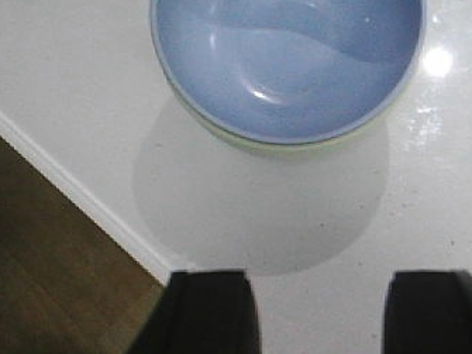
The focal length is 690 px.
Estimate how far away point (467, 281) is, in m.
0.11
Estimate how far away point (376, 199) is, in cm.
37.9
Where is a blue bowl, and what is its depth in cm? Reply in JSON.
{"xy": [288, 10], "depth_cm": 40.1}
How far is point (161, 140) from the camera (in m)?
0.40
